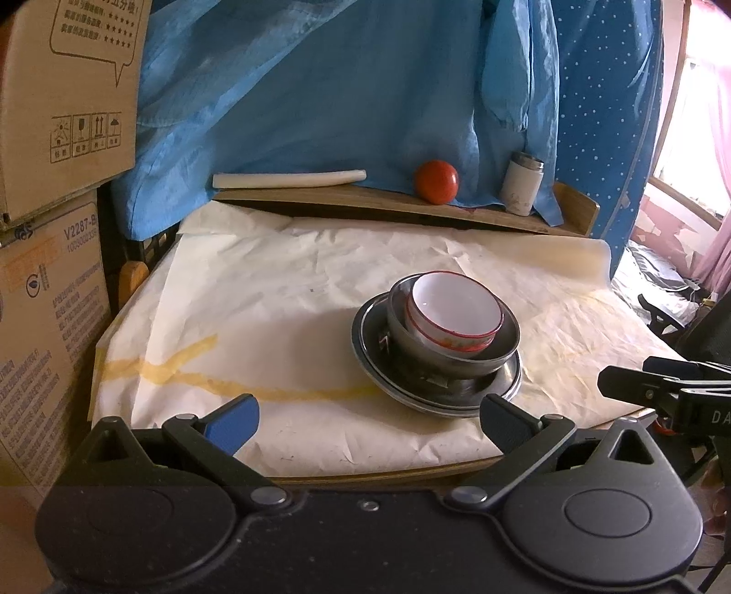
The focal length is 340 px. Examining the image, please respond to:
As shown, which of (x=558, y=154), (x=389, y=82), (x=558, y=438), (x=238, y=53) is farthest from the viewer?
(x=558, y=154)

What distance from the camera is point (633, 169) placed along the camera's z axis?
547mm

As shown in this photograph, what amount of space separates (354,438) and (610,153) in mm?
759

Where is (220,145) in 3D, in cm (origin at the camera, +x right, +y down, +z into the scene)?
(-20.2, -23.1, 39.4)

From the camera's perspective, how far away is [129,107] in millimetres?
188

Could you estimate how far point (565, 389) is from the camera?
31.8 cm

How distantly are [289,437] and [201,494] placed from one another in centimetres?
17.7

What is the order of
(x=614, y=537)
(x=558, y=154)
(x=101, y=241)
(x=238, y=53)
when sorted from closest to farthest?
(x=614, y=537)
(x=238, y=53)
(x=101, y=241)
(x=558, y=154)

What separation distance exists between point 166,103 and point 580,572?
13.97 inches

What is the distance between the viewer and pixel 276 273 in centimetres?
40.2

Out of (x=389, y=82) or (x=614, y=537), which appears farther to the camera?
(x=389, y=82)

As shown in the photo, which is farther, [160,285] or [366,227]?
[366,227]

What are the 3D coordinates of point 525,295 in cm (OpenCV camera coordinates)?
(23.2, -2.9, 47.0)

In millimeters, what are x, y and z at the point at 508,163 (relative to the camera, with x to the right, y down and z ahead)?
(259, -282, 553)

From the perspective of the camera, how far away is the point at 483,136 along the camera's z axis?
0.52 meters

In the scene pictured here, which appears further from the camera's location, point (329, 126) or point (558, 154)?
point (558, 154)

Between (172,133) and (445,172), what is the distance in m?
0.38

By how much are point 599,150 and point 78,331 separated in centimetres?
89.5

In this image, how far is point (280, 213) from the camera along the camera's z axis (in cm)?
50.0

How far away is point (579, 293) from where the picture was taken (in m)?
0.51

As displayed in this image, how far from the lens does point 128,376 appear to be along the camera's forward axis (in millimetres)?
206

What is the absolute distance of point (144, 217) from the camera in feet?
0.98

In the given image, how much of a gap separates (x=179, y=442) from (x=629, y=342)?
0.58m
